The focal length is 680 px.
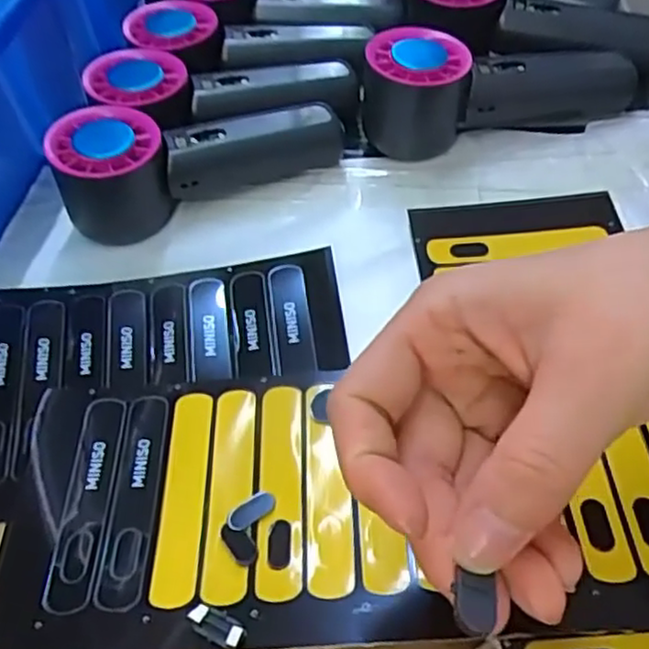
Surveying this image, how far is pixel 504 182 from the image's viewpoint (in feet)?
1.23

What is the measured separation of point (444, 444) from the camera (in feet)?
0.60

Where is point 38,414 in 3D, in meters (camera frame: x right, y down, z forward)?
(-0.128, 0.040, 0.304)

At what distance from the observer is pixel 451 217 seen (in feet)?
1.18

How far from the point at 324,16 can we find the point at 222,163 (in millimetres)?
163

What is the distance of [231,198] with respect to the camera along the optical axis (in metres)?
0.37

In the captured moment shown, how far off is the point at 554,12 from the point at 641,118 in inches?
3.36

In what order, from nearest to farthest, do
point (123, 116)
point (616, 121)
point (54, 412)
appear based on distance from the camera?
point (54, 412) → point (123, 116) → point (616, 121)

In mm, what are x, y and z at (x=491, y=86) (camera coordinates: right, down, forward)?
(95, -135, 385)

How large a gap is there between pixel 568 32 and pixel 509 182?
0.378 feet

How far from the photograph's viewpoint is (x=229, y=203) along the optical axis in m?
0.38

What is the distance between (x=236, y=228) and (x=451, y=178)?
0.12m

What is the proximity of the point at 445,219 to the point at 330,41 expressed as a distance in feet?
0.51

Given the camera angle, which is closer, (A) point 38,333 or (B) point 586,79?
(A) point 38,333

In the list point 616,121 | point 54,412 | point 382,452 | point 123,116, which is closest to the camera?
point 382,452

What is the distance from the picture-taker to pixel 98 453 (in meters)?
0.29

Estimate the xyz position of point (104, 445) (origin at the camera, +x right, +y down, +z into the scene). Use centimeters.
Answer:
(-9.5, 5.2, 29.3)

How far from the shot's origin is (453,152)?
40.2 centimetres

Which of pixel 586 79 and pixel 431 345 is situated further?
pixel 586 79

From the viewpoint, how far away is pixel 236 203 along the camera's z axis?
375 millimetres

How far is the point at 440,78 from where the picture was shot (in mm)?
359

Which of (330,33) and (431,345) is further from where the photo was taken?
(330,33)

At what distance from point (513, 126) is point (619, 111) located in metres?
0.06
